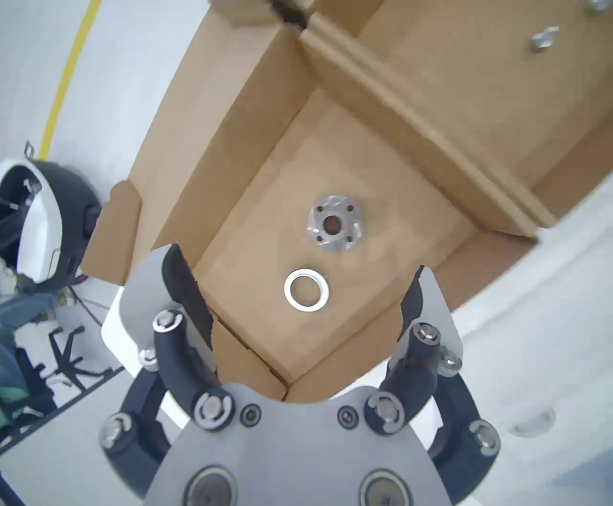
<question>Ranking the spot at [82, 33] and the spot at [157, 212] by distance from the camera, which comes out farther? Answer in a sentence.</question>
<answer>When the spot at [82, 33] and the spot at [157, 212] are compared by camera distance, the farther is the spot at [82, 33].</answer>
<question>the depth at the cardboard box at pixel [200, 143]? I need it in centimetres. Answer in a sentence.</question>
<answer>The range from the camera to the cardboard box at pixel [200, 143] is 19.8 centimetres.</answer>
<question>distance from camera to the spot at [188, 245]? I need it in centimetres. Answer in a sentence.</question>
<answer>The distance between the lens and the spot at [188, 245] is 27.1 centimetres.</answer>
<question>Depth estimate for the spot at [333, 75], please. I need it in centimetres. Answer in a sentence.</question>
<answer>The photo places the spot at [333, 75] at a depth of 17.0 centimetres.</answer>
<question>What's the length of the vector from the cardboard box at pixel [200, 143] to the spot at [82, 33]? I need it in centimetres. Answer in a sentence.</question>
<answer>The vector from the cardboard box at pixel [200, 143] to the spot at [82, 33] has a length of 175.6 centimetres.</answer>
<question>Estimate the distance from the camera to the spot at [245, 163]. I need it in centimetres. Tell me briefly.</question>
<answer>The spot at [245, 163] sits 23.3 centimetres from the camera.</answer>
